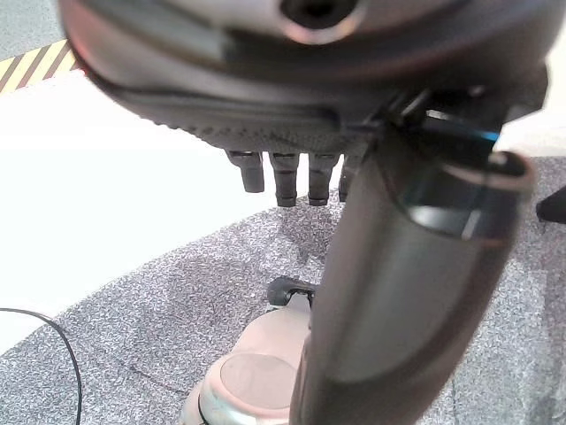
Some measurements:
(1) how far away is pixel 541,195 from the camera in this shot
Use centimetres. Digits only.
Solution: 52.9
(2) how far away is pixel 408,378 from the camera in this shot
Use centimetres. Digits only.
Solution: 6.7
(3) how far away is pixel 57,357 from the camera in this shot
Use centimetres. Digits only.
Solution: 48.4
